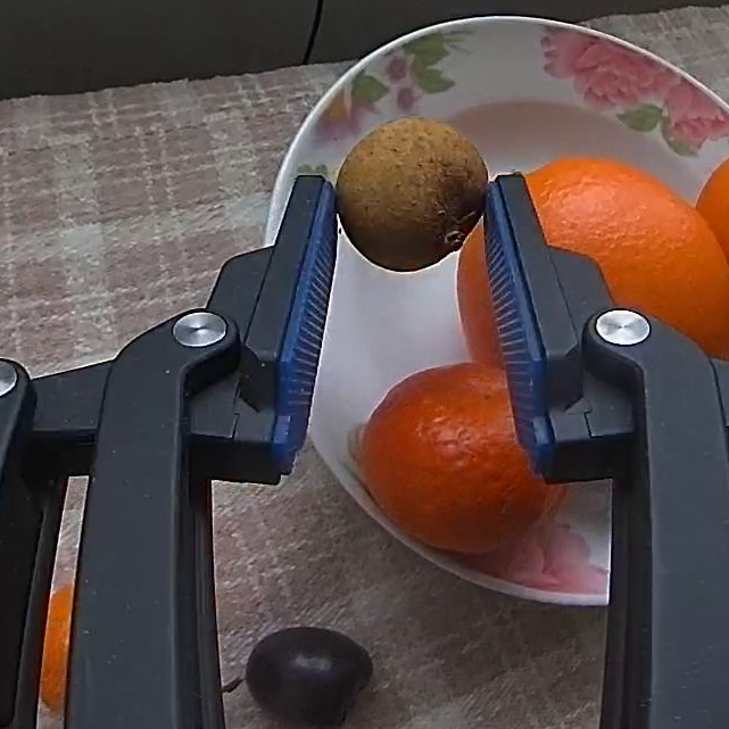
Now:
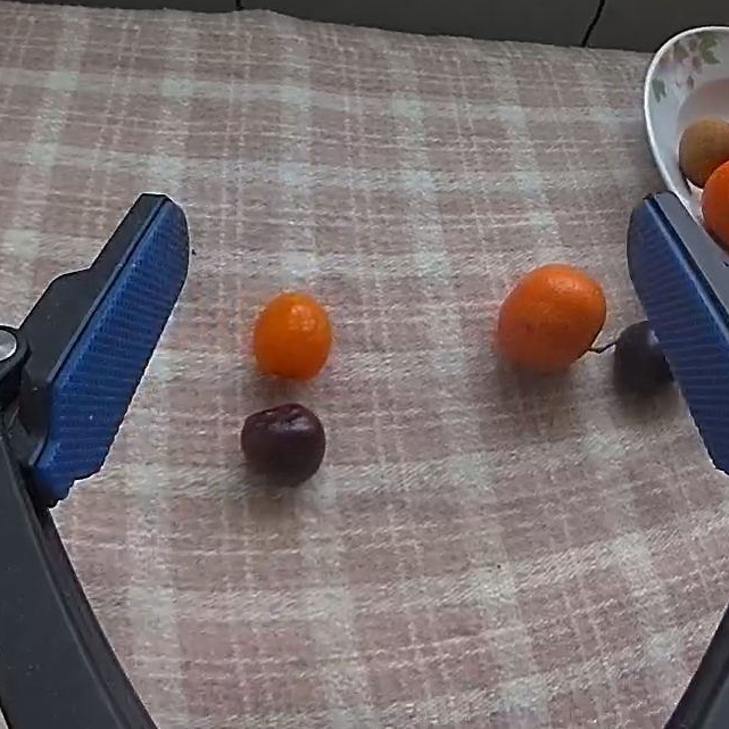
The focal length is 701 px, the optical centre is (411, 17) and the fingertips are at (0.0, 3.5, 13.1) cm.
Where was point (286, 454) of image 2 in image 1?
out of view
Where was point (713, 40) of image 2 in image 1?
[441, 48]
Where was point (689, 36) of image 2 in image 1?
[398, 49]
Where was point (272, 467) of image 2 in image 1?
out of view
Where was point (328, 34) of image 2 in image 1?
out of view
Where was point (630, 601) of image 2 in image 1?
out of view
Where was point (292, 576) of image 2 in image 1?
out of view
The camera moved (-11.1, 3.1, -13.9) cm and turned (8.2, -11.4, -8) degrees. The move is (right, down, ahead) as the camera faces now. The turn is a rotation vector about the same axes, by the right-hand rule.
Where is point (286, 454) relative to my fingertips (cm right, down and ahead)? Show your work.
Match in image 1: out of view, so can't triangulate
Depth by eye ~ 16.5 cm
Right of the camera ~ -3.5 cm
Down from the camera ~ 12.1 cm
From the fingertips = (right, down, depth) - fingertips = (-3.5, 12.1, 16.5) - (0.0, 3.5, 13.1) = (-3.5, 8.6, 3.4) cm
If I closed now, would that point be between the fingertips? no
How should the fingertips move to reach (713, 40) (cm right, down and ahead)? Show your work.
Match in image 1: (441, 48)
Lens distortion: too large to triangulate
Depth by eye ~ 34.3 cm
Right of the camera ~ 15.8 cm
Down from the camera ~ 1.2 cm
From the fingertips = (right, down, depth) - fingertips = (15.8, 1.2, 34.3) - (0.0, 3.5, 13.1) = (15.8, -2.3, 21.2) cm
If I closed now, would that point be between the fingertips? no
